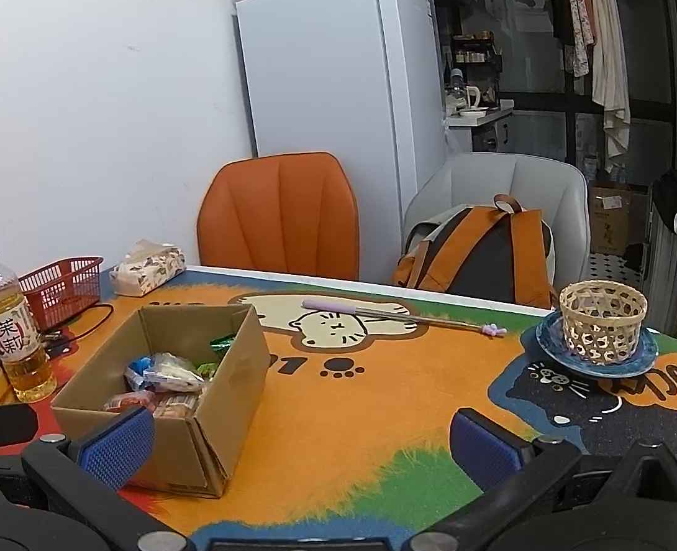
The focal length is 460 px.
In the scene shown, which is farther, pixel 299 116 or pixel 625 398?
pixel 299 116

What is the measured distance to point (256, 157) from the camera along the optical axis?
1504 mm

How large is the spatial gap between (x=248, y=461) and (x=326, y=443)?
79 millimetres

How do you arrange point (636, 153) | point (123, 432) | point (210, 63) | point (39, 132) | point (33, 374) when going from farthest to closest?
point (636, 153) > point (210, 63) > point (39, 132) > point (33, 374) > point (123, 432)

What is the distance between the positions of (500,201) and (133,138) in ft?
2.955

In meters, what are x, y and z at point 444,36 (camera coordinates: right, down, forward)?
(0.763, -1.664, 2.884)

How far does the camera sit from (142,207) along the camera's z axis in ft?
3.732

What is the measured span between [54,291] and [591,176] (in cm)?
317.4

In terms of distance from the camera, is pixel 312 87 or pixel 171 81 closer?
pixel 171 81

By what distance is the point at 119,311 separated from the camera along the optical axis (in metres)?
0.780

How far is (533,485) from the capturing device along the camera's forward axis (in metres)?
0.071

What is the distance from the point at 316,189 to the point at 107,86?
64.5 centimetres

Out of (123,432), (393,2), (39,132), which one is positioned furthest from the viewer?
(393,2)

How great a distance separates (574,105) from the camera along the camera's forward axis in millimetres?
2793

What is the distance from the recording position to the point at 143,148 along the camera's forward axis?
3.656 feet

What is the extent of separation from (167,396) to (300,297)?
35.5 cm

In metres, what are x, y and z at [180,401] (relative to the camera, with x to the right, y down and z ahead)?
(-0.155, 0.124, 0.428)

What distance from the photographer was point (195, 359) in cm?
54.4

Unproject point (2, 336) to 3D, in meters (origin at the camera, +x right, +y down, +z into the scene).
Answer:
(-0.427, 0.074, 0.476)

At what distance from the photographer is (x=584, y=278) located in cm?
85.3

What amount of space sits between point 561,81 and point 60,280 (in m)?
3.281

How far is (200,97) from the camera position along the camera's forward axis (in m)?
1.267

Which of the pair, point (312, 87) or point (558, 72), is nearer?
point (312, 87)
